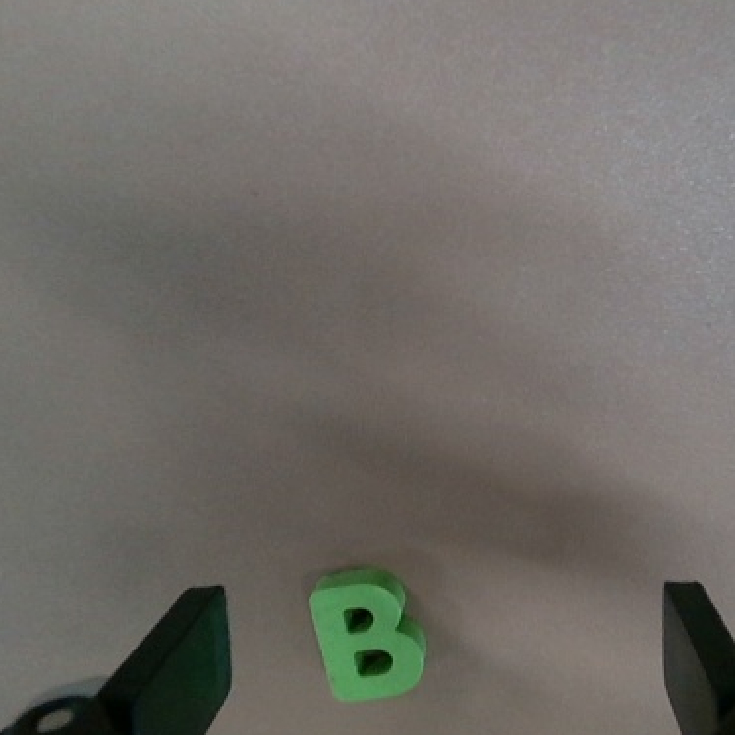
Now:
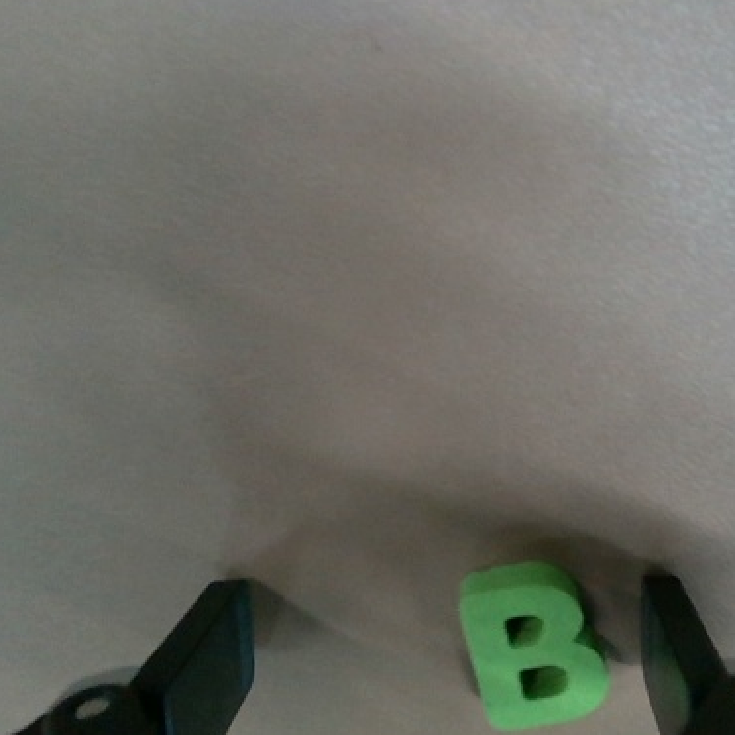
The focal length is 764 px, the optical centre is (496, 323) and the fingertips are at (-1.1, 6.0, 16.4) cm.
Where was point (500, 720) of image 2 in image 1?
[341, 692]
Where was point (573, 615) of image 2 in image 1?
[394, 609]
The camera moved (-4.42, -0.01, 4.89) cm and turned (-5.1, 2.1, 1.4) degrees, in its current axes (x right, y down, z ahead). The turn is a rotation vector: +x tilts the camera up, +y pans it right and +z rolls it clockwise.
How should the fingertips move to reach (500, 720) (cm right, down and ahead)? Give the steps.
Match in image 1: (341, 692)
Lens distortion: small
Without the rotation = (341, 692) rotated by (5.1, -2.1, -1.4) degrees = (326, 618)
Parallax in x = 326 - 500 = -174 px
Pixels from centre = 326 - 496 = -170 px
Depth = (focal length · move right - pixels from centre · move ahead) / parallax = (764 · (-4.42) - (-170) · 4.89) / (-174) = (-3376.88 - (-831.3)) / (-174) = -2545.58 / (-174) = 14.6 cm
Right of the camera = (x - centre x) · depth / focal length = (500 - 496) · 14.6 / 764 = 0.1 cm
Down from the camera = (y - centre y) · depth / focal length = (720 - 323) · 14.6 / 764 = 7.6 cm
From the fingertips = (right, down, depth) - fingertips = (0.1, 7.6, 14.6) - (-1.1, 6.0, 16.4) = (1.2, 1.6, -1.8) cm
Would closing now pinch that exact spot? maybe
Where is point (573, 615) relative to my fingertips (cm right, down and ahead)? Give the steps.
Match in image 1: (394, 609)
Lens distortion: small
Without the rotation = (394, 609) rotated by (5.1, -2.1, -1.4) degrees = (375, 538)
Parallax in x = 375 - 573 = -198 px
Pixels from centre = 375 - 496 = -121 px
Depth = (focal length · move right - pixels from centre · move ahead) / parallax = (764 · (-4.42) - (-121) · 4.89) / (-198) = (-3376.88 - (-591.69)) / (-198) = -2785.19 / (-198) = 14.1 cm
Right of the camera = (x - centre x) · depth / focal length = (573 - 496) · 14.1 / 764 = 1.4 cm
Down from the camera = (y - centre y) · depth / focal length = (615 - 323) · 14.1 / 764 = 5.4 cm
From the fingertips = (right, down, depth) - fingertips = (1.4, 5.4, 14.1) - (-1.1, 6.0, 16.4) = (2.5, -0.6, -2.3) cm
Would closing now pinch that exact spot? maybe
